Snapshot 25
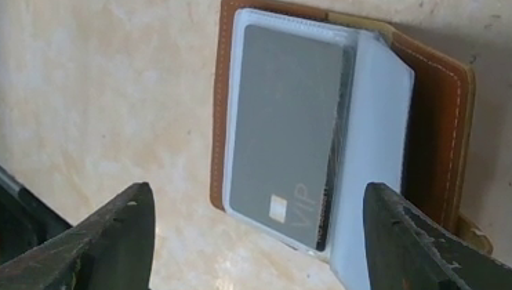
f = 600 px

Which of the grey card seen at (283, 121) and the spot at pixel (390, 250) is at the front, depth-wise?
The spot at pixel (390, 250)
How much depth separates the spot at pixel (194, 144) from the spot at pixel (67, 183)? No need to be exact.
4 in
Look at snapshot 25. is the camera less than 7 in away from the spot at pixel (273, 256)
No
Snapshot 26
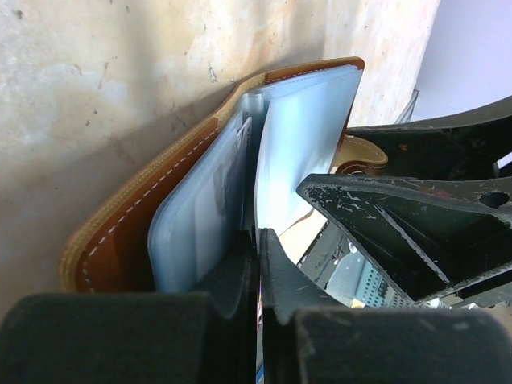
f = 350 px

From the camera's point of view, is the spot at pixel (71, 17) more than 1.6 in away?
Yes
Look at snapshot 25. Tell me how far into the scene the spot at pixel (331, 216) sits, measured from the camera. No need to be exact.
9 in
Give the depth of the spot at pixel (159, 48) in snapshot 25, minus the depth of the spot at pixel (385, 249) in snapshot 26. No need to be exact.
6 in
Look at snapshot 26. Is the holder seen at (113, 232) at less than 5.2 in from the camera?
Yes
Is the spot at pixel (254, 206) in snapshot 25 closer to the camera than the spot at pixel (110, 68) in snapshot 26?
No
